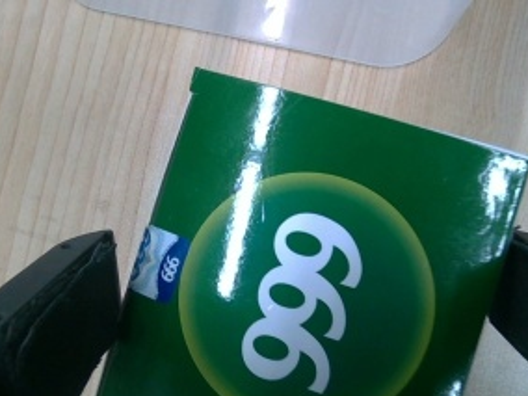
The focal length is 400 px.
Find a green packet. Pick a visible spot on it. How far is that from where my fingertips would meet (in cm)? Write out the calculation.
Where the fingertips would meet: at (298, 246), depth ≈ 11.2 cm
Green packet: at (315, 274), depth ≈ 8.6 cm
Ahead = object depth − fingertip depth = 8.6 − 11.2 = -2.6 cm
Right of the fingertips ≈ 0.1 cm
Down from the fingertips ≈ 0.4 cm
Straight-line distance = √(ahead² + right² + down²) = √((-2.6)² + 0.1² + 0.4²) = 2.6 cm
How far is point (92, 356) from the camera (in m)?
0.074
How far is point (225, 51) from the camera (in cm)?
16.8
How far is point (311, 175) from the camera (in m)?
0.087
